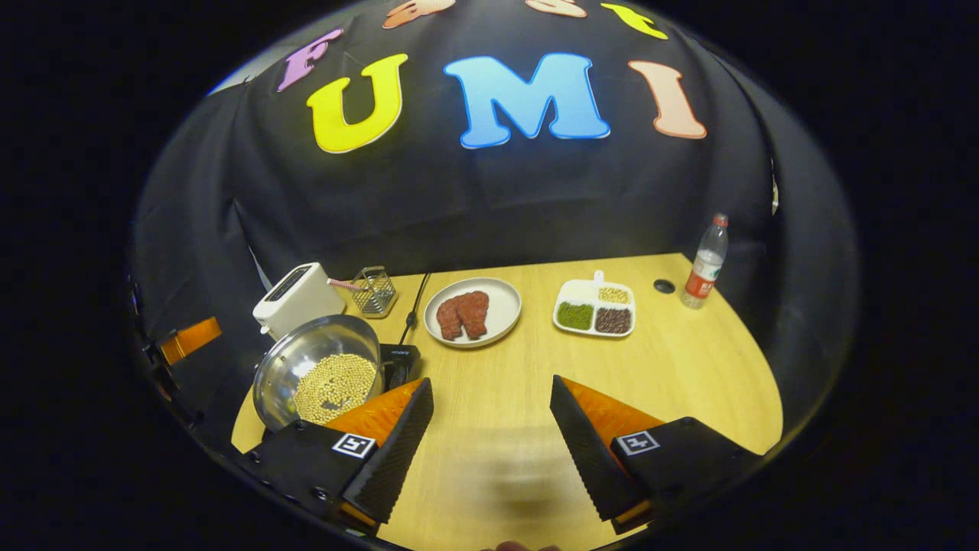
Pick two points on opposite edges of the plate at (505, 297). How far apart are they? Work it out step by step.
True span ~ 20.7 cm
Edges: (423, 321), (521, 304)
Apparent span = sqrt((521 - 423)**2 + (321 - 304)**2) = 99 px
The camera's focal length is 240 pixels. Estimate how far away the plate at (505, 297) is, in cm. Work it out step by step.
Depth = focal length * true span / apparent span = 240 * 20.7 / 99 = 50.2 cm
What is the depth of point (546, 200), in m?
0.555
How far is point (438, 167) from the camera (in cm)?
51.8
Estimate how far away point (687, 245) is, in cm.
55.5
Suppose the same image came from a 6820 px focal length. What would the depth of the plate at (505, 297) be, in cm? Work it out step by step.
Depth = focal length * true span / apparent span = 6820 * 20.7 / 99 = 1426.0 cm
